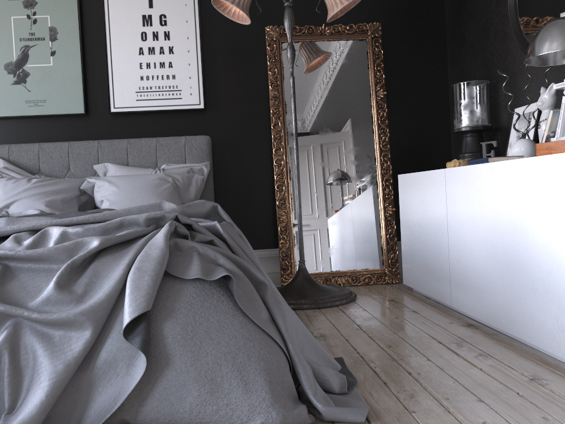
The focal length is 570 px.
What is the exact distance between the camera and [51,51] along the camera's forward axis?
4583 millimetres

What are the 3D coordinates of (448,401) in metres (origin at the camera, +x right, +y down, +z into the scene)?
(0.60, 0.68, 2.10)

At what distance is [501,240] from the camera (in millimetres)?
2841

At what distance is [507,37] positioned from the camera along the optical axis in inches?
156

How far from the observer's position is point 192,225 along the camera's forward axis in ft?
7.59

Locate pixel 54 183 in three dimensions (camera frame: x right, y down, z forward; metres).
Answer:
(-1.64, -0.20, 4.09)

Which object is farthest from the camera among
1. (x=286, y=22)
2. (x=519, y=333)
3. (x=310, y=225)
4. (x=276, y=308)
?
(x=310, y=225)

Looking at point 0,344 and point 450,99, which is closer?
point 0,344

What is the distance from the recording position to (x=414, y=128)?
4969 millimetres

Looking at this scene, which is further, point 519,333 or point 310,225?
point 310,225

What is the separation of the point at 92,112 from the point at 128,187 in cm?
104

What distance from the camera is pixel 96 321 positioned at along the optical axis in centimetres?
190

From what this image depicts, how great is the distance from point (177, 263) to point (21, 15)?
3.46 metres

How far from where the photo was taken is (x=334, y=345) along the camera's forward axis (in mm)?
2925

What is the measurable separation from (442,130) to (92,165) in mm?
2954

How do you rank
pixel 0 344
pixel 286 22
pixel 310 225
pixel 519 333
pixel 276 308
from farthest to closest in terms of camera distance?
1. pixel 310 225
2. pixel 286 22
3. pixel 519 333
4. pixel 276 308
5. pixel 0 344

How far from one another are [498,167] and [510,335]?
2.79 ft

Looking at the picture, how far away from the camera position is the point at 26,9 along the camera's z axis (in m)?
4.55

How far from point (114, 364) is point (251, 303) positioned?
52 cm

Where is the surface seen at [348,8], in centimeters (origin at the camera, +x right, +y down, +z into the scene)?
(50, -154, 435)

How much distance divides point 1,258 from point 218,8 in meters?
2.76

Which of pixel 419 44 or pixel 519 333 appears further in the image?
pixel 419 44

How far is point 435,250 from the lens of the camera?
3.73 metres
